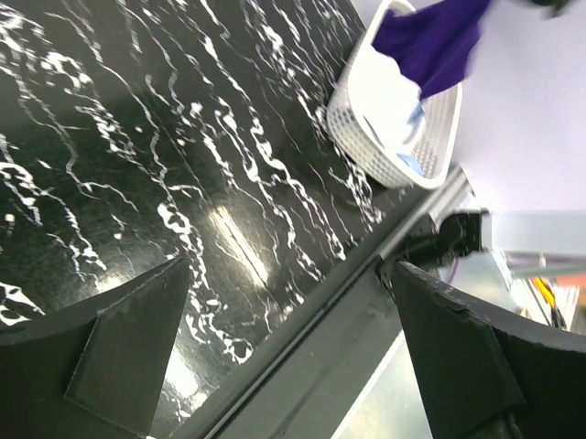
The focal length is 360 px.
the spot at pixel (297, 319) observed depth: 47.3 centimeters
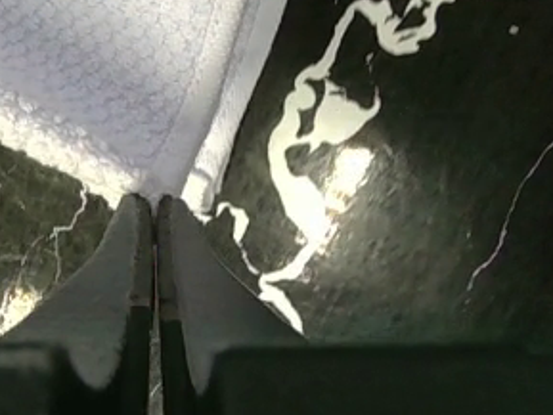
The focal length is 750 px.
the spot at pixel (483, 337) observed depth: 22.2 centimeters
